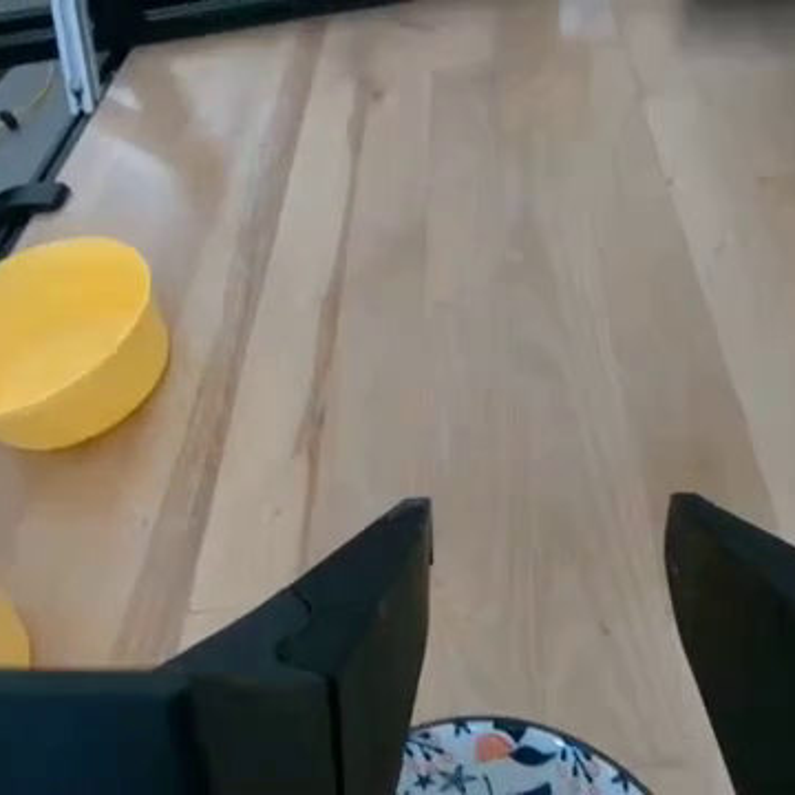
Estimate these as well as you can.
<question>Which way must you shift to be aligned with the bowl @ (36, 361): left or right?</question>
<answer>Left!</answer>
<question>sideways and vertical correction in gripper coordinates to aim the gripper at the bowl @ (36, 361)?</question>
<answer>Left 24.9 cm and down 6.0 cm</answer>
